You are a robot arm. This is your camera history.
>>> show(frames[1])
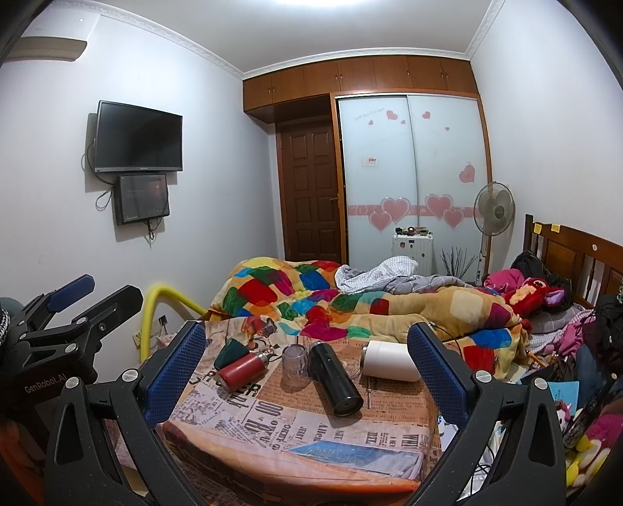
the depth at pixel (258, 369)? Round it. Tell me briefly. The depth of pixel (258, 369) is 51 cm.
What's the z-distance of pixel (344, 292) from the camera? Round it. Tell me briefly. Pixel (344, 292) appears at a camera distance of 114 cm.
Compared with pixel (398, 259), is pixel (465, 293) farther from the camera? no
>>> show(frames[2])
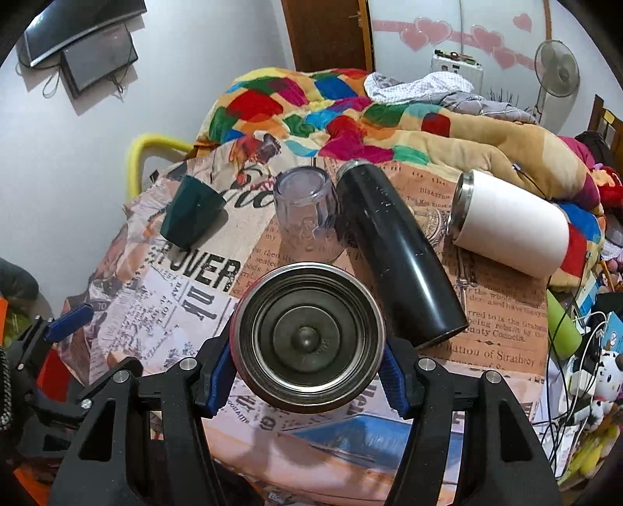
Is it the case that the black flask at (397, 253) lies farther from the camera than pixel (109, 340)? no
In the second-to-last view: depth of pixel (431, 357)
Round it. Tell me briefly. Pixel (431, 357) has a depth from the camera of 9 cm.
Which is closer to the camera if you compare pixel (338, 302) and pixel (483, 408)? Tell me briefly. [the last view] Of pixel (338, 302) and pixel (483, 408), nearest the camera position is pixel (483, 408).
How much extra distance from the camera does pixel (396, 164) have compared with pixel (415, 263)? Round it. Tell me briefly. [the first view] Relative to pixel (415, 263), pixel (396, 164) is further back by 77 cm.
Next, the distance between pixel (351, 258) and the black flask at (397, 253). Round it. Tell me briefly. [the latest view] The distance separating pixel (351, 258) and the black flask at (397, 253) is roughly 8 cm.
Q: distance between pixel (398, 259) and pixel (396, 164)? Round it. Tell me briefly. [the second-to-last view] Measured in 3D, the distance from pixel (398, 259) to pixel (396, 164) is 122 cm.
